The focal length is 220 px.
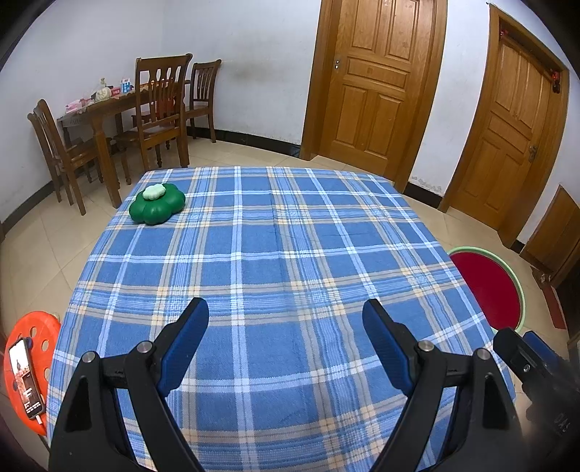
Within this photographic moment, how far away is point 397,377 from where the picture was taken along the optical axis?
0.06 metres

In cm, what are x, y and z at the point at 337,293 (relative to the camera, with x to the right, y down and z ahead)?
(5.6, 5.9, 24.0)

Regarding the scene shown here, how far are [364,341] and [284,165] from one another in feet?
5.78

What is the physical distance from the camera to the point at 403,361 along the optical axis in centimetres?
6.4

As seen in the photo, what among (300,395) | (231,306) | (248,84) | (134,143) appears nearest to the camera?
(300,395)

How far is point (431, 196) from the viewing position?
157.4cm

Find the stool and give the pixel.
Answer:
(32,333)

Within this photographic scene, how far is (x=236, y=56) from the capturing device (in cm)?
151.8

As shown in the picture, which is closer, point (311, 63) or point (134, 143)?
point (134, 143)

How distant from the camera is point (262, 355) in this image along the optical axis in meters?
0.18

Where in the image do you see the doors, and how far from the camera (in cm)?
(373,86), 145.0 cm

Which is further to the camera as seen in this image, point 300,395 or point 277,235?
point 277,235

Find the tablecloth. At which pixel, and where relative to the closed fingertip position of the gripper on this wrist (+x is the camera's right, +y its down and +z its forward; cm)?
[275, 254], offset (-1.4, -1.8, 14.5)

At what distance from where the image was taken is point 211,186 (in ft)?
1.26

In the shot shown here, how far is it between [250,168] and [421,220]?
36.2cm

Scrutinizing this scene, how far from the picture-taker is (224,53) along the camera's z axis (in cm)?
152.7

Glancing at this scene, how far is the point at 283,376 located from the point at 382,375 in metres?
0.09

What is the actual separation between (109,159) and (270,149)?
144.4 centimetres

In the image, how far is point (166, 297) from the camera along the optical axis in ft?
0.69

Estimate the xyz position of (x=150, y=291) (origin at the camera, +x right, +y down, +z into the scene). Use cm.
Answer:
(-15.3, 5.7, 21.2)
